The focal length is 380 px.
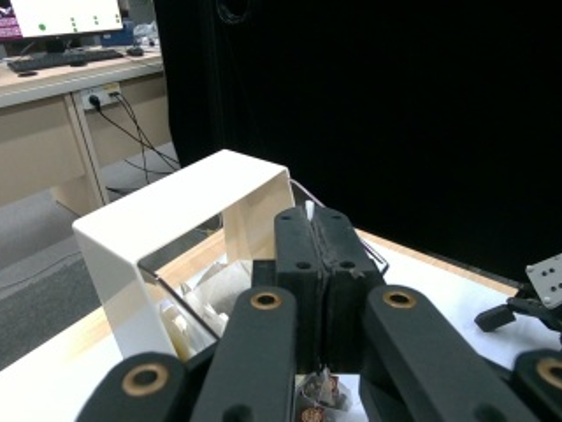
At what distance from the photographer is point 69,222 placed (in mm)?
1865

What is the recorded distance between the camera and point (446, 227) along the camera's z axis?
91.6cm

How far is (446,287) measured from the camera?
1.711 ft

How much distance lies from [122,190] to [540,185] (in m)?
1.888

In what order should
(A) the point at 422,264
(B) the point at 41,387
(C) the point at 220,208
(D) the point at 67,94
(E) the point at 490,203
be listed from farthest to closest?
(D) the point at 67,94
(E) the point at 490,203
(A) the point at 422,264
(B) the point at 41,387
(C) the point at 220,208

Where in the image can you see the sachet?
[309, 210]

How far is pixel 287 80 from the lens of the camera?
104.0 cm

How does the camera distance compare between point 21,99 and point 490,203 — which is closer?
point 490,203

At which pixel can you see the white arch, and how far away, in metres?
(167, 220), 0.228 metres

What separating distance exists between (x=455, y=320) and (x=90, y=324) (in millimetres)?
473

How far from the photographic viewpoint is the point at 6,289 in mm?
1473

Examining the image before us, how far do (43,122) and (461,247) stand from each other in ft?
4.760

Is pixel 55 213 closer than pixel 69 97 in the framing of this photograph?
No

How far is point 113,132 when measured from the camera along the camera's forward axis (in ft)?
5.316

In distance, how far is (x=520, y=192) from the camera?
0.781 metres

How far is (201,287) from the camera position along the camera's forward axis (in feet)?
0.862

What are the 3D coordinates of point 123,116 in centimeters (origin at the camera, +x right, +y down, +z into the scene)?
(-67.4, -40.4, 162.4)

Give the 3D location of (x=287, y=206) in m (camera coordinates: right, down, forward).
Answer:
(0.005, -0.004, 0.299)

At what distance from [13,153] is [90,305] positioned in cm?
61.1
